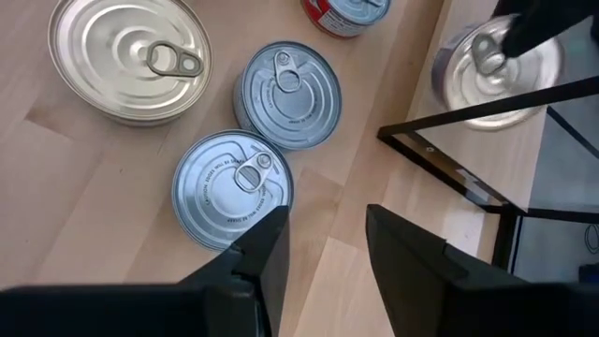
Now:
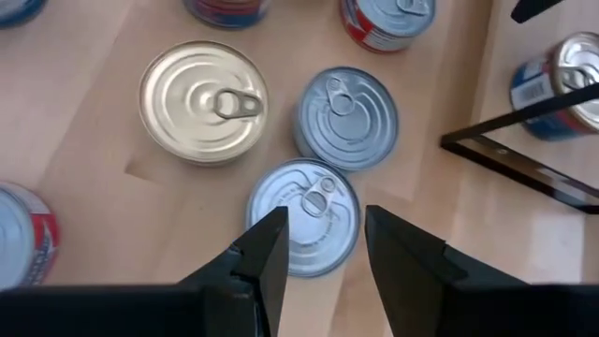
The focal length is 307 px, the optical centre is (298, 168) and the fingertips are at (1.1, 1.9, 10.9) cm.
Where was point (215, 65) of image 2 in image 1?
[153, 11]
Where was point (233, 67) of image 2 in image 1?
[174, 19]
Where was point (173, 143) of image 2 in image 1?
[92, 93]
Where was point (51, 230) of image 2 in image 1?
out of view
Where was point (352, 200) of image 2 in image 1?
[287, 179]
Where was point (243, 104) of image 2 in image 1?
[182, 62]
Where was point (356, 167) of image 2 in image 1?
[294, 146]
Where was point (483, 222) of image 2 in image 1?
[405, 212]
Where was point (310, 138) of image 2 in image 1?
[251, 110]
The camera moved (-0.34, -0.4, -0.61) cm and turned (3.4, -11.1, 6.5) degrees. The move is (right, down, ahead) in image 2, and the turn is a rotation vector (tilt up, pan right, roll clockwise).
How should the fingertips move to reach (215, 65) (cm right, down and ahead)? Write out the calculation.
Match in image 1: (153, 11)
Lens distortion: small
With the camera's turn undone = (153, 11) rotated by (-3.4, 11.1, -6.5) degrees = (209, 56)
Disparity in y = 56 - 65 = -9 px, too small to triangulate
Depth by eye ≈ 21.4 cm
Right of the camera = (x - centre x) * depth / focal length = (215 - 298) * 21.4 / 307 = -5.8 cm
Down from the camera = (y - centre y) * depth / focal length = (65 - 168) * 21.4 / 307 = -7.2 cm
From the fingertips = (right, down, depth) - fingertips = (-5.8, -7.2, 21.4) - (1.1, 1.9, 10.9) = (-6.9, -9.1, 10.5) cm
Between the fingers? no
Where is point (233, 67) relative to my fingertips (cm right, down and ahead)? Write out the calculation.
Match in image 1: (174, 19)
Lens distortion: small
With the camera's turn undone = (174, 19) rotated by (-3.4, 11.1, -6.5) degrees = (228, 59)
Disparity in y = 59 - 67 = -8 px, too small to triangulate
Depth by eye ≈ 21.7 cm
Right of the camera = (x - centre x) * depth / focal length = (233 - 298) * 21.7 / 307 = -4.6 cm
Down from the camera = (y - centre y) * depth / focal length = (67 - 168) * 21.7 / 307 = -7.1 cm
From the fingertips = (right, down, depth) - fingertips = (-4.6, -7.1, 21.7) - (1.1, 1.9, 10.9) = (-5.7, -9.0, 10.8) cm
Between the fingers? no
